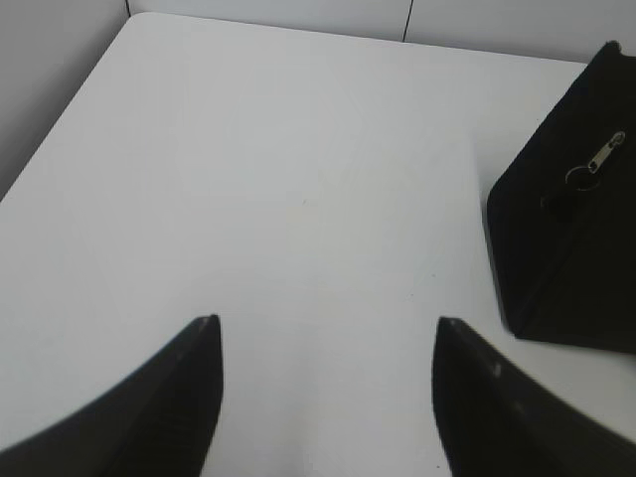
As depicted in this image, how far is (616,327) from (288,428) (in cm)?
25.7

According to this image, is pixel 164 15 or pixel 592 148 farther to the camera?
pixel 164 15

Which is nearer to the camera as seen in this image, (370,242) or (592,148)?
(592,148)

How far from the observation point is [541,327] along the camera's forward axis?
0.39 metres

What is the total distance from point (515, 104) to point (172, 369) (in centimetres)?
64.1

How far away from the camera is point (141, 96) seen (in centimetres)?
58.1

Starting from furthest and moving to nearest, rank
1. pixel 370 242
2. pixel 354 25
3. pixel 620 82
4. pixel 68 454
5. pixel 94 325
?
pixel 354 25 → pixel 370 242 → pixel 94 325 → pixel 620 82 → pixel 68 454

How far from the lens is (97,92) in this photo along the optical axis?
0.58 meters

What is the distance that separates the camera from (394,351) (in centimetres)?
38.8

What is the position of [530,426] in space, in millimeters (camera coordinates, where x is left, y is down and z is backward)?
(-31, 30, -73)

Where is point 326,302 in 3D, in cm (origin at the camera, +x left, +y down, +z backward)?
(-0.7, 6.8, -41.3)

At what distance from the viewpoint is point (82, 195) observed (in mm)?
470

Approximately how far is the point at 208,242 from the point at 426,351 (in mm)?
211

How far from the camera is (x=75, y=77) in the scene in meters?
0.61

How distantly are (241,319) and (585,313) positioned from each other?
26.3 centimetres

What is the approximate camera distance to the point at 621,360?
1.310 feet

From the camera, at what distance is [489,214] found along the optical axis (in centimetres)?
49.0

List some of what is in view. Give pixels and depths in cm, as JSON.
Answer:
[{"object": "zipper", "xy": [598, 160], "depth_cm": 31.5}]
